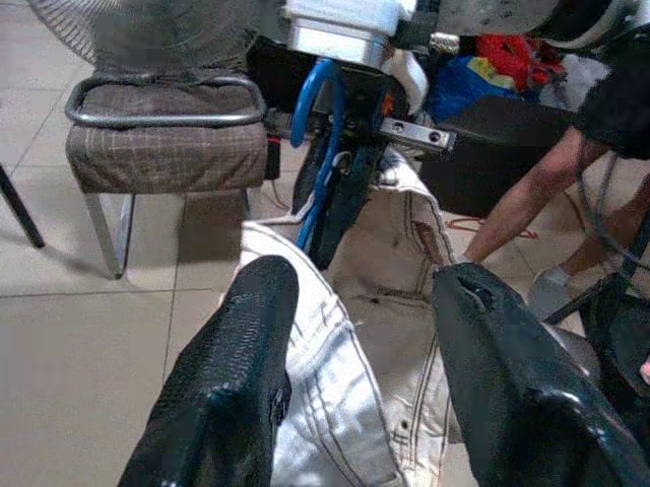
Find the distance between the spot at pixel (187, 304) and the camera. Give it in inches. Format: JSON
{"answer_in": 39.6}
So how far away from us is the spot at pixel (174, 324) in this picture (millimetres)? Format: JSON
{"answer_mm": 966}
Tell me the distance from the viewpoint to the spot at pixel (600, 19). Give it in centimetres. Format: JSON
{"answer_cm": 27.4}
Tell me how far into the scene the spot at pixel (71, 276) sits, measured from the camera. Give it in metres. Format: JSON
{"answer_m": 1.008}
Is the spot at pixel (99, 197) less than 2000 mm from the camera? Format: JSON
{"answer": true}
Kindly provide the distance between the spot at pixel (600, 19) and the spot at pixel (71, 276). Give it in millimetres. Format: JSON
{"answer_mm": 1125}
